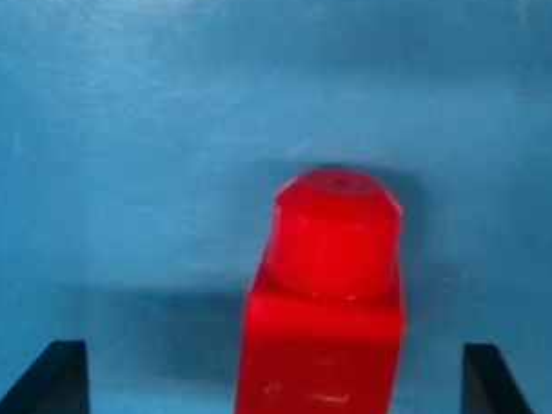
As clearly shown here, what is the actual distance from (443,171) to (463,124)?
0.012m

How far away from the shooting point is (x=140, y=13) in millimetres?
152

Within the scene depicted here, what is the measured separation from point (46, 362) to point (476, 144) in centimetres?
10.1

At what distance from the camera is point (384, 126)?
0.155 meters

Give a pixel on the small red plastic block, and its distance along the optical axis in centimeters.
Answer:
[320,327], 14.1 centimeters

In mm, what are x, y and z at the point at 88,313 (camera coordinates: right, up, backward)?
(-46, -25, -178)

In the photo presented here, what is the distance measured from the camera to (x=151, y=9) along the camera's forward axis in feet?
0.498

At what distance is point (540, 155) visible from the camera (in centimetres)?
15.3

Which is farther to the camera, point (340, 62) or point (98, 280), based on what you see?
point (98, 280)

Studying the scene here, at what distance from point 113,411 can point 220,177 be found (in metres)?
0.069

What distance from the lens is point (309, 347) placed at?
142 millimetres

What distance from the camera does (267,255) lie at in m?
0.151

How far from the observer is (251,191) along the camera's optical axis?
0.536ft

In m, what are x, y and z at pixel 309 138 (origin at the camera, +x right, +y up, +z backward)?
(0.008, 0.016, -0.158)

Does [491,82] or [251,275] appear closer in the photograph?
[491,82]

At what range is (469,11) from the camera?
0.474 feet

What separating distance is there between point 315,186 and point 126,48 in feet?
0.171

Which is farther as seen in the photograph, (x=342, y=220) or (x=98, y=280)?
(x=98, y=280)
